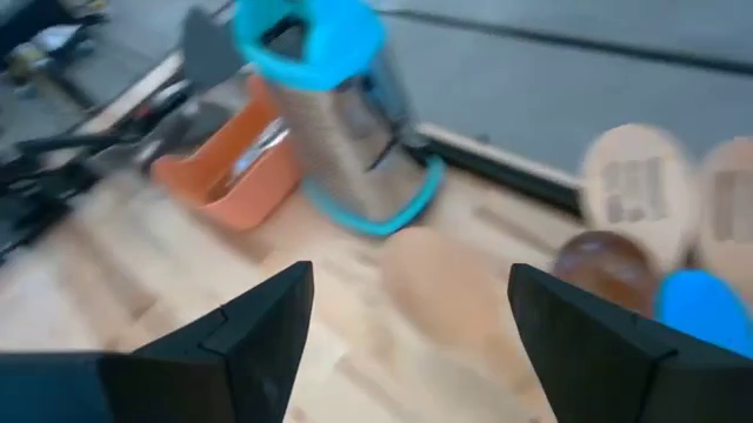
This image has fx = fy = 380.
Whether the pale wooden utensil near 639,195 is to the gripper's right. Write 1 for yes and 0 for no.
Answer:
1
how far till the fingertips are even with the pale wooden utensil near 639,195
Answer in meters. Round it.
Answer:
0.15 m
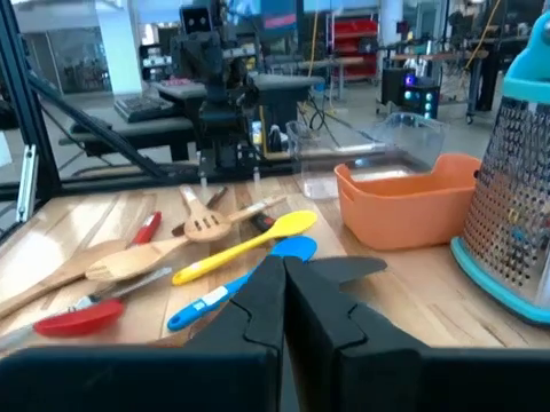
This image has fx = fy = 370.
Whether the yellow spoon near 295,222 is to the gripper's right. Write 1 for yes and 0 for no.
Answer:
1
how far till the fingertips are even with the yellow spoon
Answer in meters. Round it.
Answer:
0.35 m
